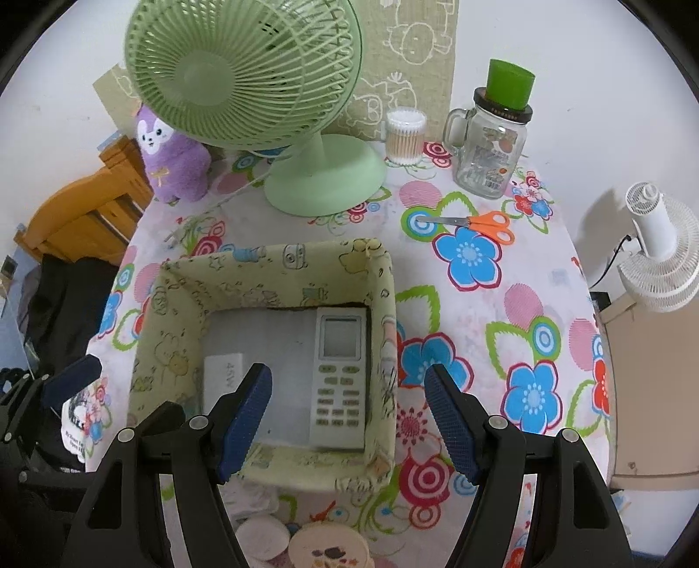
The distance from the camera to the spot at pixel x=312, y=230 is 31.6 centimetres.
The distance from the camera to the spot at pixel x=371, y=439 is 15.9 centimetres.
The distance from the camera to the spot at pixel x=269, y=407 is 22.8 centimetres.
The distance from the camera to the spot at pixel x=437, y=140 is 38.1 centimetres.
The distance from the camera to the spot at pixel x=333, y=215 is 32.4 centimetres.
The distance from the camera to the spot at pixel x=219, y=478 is 5.9 centimetres.
